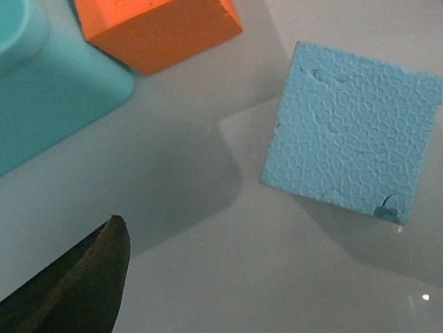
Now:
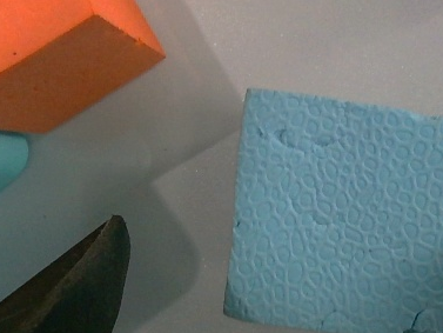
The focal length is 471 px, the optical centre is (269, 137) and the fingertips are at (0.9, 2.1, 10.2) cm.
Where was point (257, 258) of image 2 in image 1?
[286, 148]
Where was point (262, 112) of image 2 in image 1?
[305, 56]
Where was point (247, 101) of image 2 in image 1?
[296, 49]
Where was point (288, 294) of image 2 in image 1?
[303, 174]
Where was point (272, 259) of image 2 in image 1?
[296, 150]
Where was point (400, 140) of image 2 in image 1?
[392, 84]
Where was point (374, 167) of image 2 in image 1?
[372, 99]
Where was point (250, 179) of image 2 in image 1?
[290, 98]
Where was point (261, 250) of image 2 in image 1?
[290, 143]
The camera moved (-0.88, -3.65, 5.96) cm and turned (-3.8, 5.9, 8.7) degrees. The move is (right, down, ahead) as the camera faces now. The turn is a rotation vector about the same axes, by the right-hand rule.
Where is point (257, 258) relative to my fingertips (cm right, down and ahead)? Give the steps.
In image 1: (286, 148)
Lens distortion: small
Corrected for the turn = (286, 148) rotated by (3.8, -5.9, -8.7) degrees = (237, 118)
Parallax in y = 118 - 258 = -140 px
Pixels from centre = 118 - 137 = -19 px
Depth = (focal length * move down - pixels from centre * move ahead) / parallax = (471 * (-3.65) - (-19) * 5.96) / (-140) = (-1719.15 - (-113.24)) / (-140) = -1605.91 / (-140) = 11.5 cm
Right of the camera = (x - centre x) * depth / focal length = (257 - 269) * 11.5 / 471 = -0.3 cm
Down from the camera = (y - centre y) * depth / focal length = (258 - 137) * 11.5 / 471 = 3.0 cm
From the fingertips = (right, down, depth) - fingertips = (-0.3, 3.0, 11.5) - (0.9, 2.1, 10.2) = (-1.2, 0.9, 1.3) cm
Would the fingertips close on that exact spot? maybe
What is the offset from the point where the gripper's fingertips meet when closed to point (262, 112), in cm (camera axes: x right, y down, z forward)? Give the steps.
In image 1: (305, 56)
Lens distortion: small
Corrected for the turn = (305, 56) rotated by (3.8, -5.9, -8.7) degrees = (242, 23)
Parallax in y = 23 - 112 = -89 px
Pixels from centre = 23 - 137 = -114 px
Depth = (focal length * move down - pixels from centre * move ahead) / parallax = (471 * (-3.65) - (-114) * 5.96) / (-89) = (-1719.15 - (-679.44)) / (-89) = -1039.71 / (-89) = 11.7 cm
Right of the camera = (x - centre x) * depth / focal length = (262 - 269) * 11.7 / 471 = -0.2 cm
Down from the camera = (y - centre y) * depth / focal length = (112 - 137) * 11.7 / 471 = -0.6 cm
From the fingertips = (right, down, depth) - fingertips = (-0.2, -0.6, 11.7) - (0.9, 2.1, 10.2) = (-1.1, -2.7, 1.5) cm
Would the fingertips close on that exact spot? no
